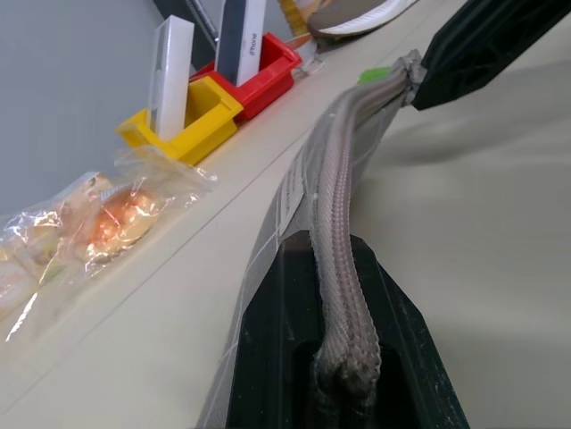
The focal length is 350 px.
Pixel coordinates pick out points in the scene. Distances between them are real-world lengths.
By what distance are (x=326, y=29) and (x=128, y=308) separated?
0.48m

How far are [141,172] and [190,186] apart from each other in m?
0.05

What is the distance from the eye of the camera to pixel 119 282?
0.974 feet

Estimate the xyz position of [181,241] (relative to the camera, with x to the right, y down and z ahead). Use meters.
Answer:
(-0.087, 0.021, 0.300)

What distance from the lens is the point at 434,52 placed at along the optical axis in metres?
0.15

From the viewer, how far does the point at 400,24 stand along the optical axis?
493mm

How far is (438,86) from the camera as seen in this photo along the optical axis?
0.16 m

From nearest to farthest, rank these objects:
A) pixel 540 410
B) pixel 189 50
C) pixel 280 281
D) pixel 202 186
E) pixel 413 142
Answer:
pixel 280 281, pixel 540 410, pixel 413 142, pixel 202 186, pixel 189 50

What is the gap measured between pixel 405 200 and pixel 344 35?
43.9 cm

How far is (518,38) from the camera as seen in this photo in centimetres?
13.8

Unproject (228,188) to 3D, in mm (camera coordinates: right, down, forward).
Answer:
(-54, -28, 341)

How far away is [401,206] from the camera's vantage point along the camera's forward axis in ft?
0.60

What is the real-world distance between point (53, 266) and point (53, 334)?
0.10 m

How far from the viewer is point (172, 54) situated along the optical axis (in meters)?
0.47

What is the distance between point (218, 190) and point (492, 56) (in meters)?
0.26

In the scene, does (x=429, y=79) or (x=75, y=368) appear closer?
(x=429, y=79)

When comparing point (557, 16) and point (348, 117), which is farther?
point (557, 16)

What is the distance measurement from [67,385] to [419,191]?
23.6 cm

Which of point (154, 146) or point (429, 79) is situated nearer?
point (429, 79)

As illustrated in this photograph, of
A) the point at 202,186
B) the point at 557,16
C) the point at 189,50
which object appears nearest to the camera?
the point at 557,16

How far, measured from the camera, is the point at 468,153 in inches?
7.42

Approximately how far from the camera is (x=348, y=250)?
0.07 metres

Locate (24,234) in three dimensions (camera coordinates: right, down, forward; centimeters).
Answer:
(-27.4, 1.9, 36.7)
